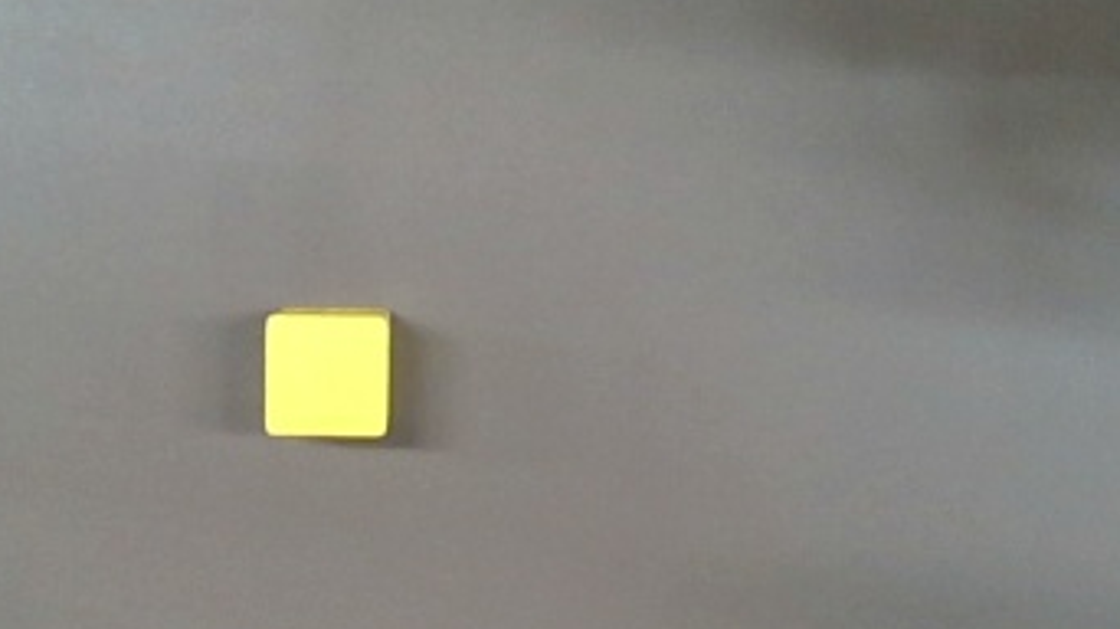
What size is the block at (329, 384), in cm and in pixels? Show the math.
Real size ≈ 5.1 cm
Edges: (329, 309), (329, 437)
Size in the image = 437 − 309 = 128 px
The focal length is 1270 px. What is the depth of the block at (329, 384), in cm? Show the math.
Depth = focal length × real size / size in the image = 1270 × 5.1 / 128 = 50.6 cm
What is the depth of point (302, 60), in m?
0.542
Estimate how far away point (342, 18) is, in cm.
53.8
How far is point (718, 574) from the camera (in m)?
0.560
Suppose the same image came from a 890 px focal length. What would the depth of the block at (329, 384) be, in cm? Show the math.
Depth = focal length × real size / size in the image = 890 × 5.1 / 128 = 35.5 cm
